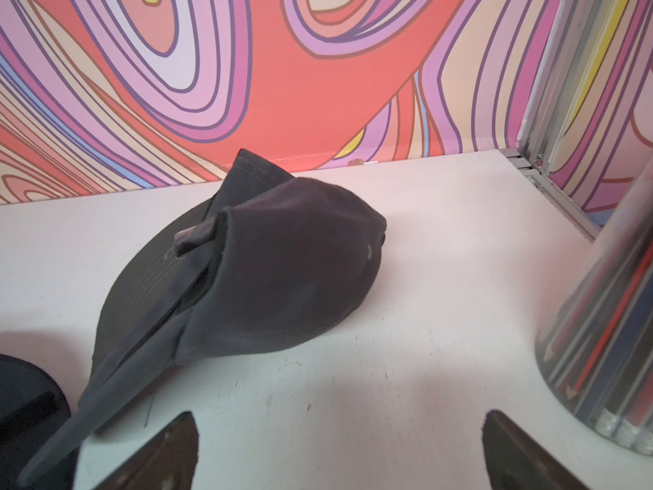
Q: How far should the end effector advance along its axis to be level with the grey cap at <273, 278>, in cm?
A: 4 centimetres
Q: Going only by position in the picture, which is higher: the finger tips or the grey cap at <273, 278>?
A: the grey cap at <273, 278>
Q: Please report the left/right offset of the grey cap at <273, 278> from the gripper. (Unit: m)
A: 0.03 metres to the left
